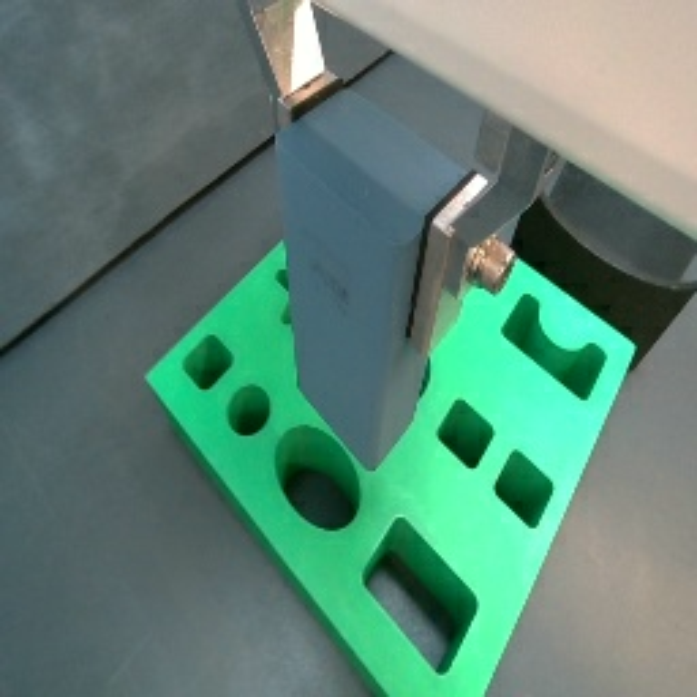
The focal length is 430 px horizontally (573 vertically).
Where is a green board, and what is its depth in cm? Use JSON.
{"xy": [426, 564], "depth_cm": 24.0}
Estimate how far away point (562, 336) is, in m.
0.28
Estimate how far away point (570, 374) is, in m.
0.31
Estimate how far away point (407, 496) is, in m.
0.24
